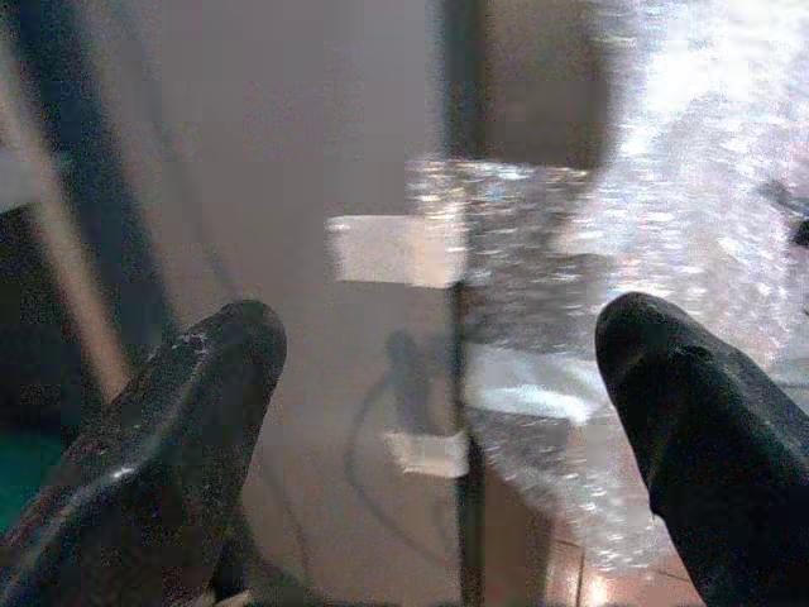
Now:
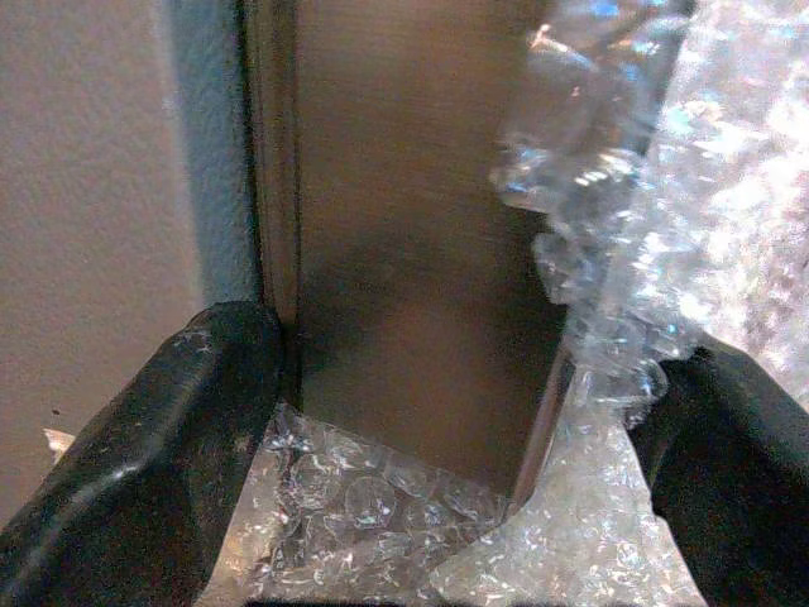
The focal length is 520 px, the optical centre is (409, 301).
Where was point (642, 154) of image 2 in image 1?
out of view
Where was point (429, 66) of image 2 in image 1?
out of view
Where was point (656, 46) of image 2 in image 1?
out of view
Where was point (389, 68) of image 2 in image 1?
out of view
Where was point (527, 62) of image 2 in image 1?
out of view
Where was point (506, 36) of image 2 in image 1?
out of view
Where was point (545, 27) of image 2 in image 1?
out of view
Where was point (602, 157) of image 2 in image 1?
out of view
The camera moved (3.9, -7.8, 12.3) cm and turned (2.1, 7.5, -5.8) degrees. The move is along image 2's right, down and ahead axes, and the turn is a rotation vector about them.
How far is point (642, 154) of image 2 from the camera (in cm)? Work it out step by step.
In image 1: out of view, so can't triangulate
Estimated depth ≈ 6.4 cm
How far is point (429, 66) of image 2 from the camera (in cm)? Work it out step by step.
In image 1: out of view, so can't triangulate
Estimated depth ≈ 7.0 cm
